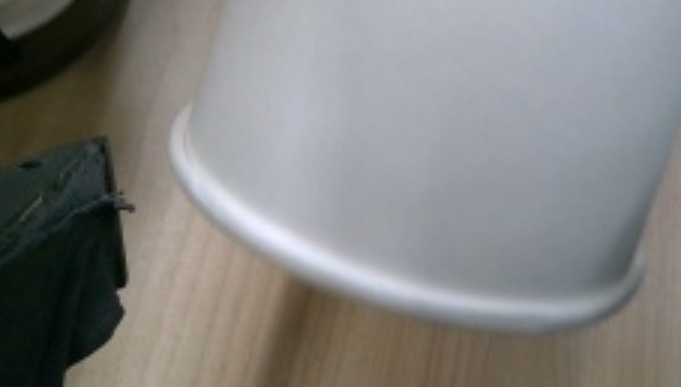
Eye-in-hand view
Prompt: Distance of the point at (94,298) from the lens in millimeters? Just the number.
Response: 79

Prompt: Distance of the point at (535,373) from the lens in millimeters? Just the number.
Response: 189

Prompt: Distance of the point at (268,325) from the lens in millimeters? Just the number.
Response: 187

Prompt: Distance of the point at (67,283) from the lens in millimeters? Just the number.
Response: 73

